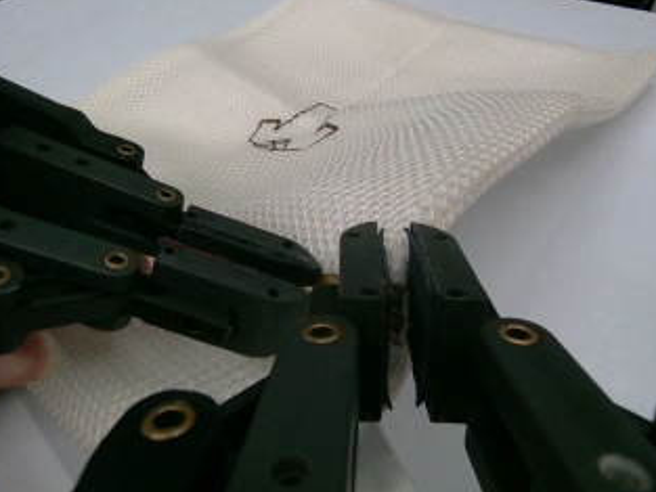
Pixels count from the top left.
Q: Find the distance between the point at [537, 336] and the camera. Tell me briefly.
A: The range from the camera to the point at [537, 336] is 6.7 centimeters.
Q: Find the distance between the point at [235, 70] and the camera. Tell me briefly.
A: The range from the camera to the point at [235, 70] is 33.0 centimeters.
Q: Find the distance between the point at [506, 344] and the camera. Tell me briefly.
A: The range from the camera to the point at [506, 344] is 6.5 centimeters.
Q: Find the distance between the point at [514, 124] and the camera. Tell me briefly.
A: The range from the camera to the point at [514, 124] is 16.6 centimeters.
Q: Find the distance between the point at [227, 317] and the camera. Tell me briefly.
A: The range from the camera to the point at [227, 317] is 10.5 centimeters.
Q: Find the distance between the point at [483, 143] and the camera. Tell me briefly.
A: The range from the camera to the point at [483, 143] is 15.5 centimeters.
